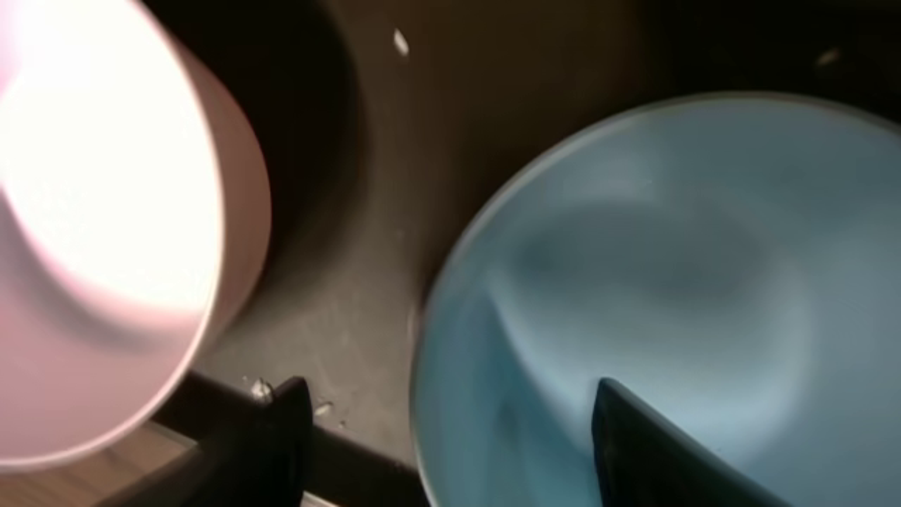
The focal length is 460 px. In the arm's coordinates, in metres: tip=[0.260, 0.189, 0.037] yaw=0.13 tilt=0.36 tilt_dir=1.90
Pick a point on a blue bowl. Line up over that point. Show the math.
Blue bowl: pixel (635, 282)
Going straight down, the gripper lands at: (446, 411)
Error right in the picture ≈ 0.051 m
Error up in the picture ≈ 0.025 m
Picture right, in the arm's axes = (cos(yaw), sin(yaw)) = (cos(0.13), sin(0.13)) = (0.992, 0.130)
Picture up, in the arm's axes = (-sin(yaw), cos(yaw)) = (-0.130, 0.992)
Move = error right × picture right + error up × picture up = 0.051 × (0.992, 0.130) + 0.025 × (-0.130, 0.992) = (0.047, 0.031) m
Goal = tip + move = (0.260, 0.189) + (0.047, 0.031) = (0.307, 0.220) m
Distance to move = √(0.047² + 0.031²) = 0.056 m
Lined up before moving (within 0.02 m)? 0.056 ≥ 0.02, so no
